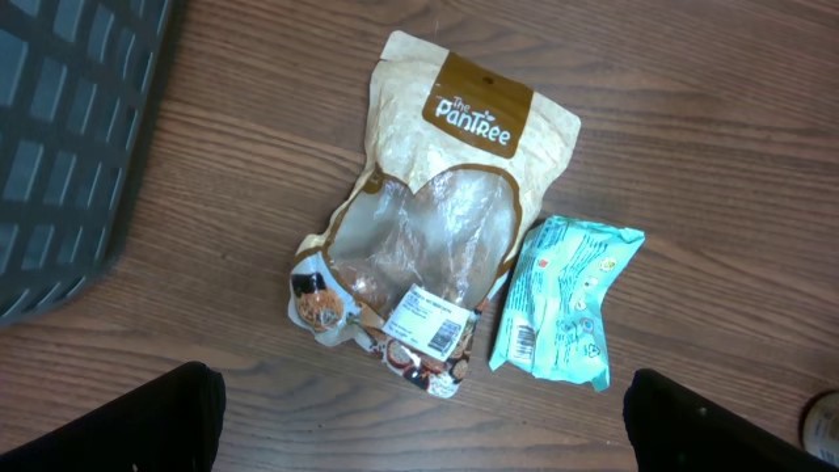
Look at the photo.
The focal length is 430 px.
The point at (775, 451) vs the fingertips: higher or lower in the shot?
lower
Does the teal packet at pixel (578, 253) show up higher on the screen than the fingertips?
yes
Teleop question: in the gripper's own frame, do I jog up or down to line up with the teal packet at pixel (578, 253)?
down
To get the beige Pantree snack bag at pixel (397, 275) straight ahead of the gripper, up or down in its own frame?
down
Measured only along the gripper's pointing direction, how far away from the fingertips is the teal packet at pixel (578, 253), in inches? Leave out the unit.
7.1
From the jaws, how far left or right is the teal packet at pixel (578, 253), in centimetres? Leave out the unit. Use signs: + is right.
10.6
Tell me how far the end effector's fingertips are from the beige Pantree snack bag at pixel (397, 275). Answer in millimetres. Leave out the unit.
181
